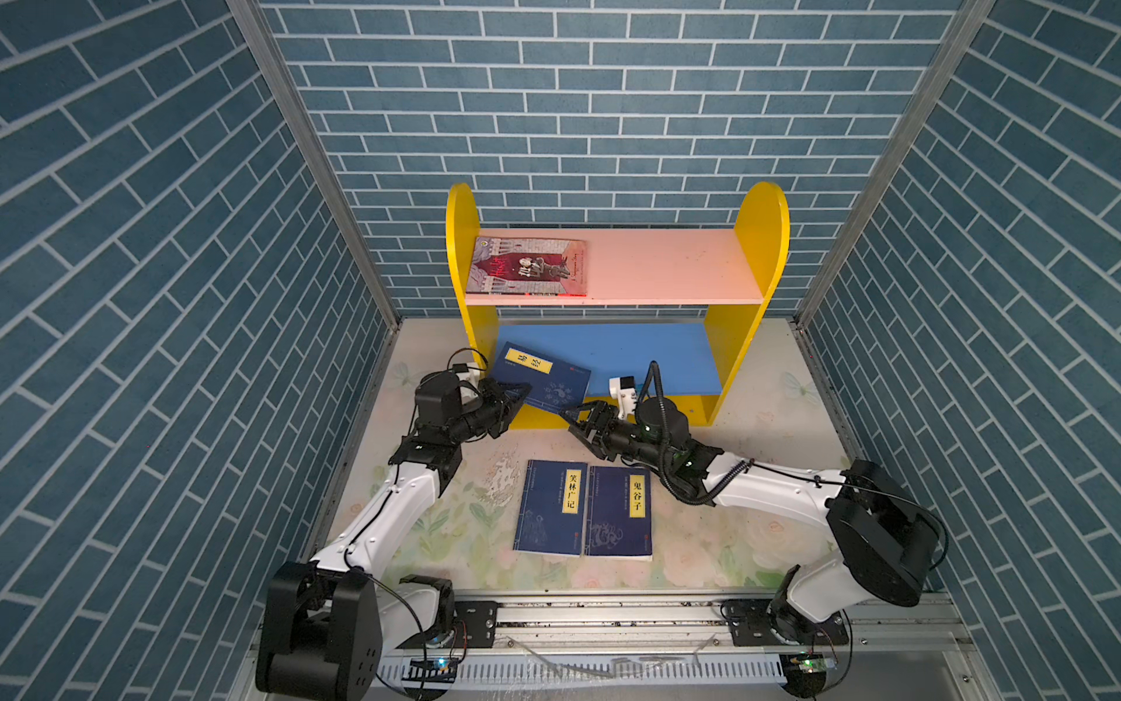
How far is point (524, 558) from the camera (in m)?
0.828
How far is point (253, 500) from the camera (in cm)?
73.9
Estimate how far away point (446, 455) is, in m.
0.618
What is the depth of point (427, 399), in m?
0.620
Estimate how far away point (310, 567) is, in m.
0.424
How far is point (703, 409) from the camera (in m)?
1.040
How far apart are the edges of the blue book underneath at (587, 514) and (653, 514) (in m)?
0.134
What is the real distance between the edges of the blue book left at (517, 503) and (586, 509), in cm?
14.3
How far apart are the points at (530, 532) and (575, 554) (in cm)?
9.7
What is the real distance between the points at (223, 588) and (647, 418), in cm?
71.9
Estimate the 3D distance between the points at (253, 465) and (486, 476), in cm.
41.6
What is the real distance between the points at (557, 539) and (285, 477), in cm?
52.7
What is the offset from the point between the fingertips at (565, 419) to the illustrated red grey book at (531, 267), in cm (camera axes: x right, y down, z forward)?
-5.8, -26.8, -4.5
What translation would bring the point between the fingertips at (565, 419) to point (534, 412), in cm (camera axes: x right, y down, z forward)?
-5.8, -1.2, 0.9
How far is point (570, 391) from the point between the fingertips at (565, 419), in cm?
7.3
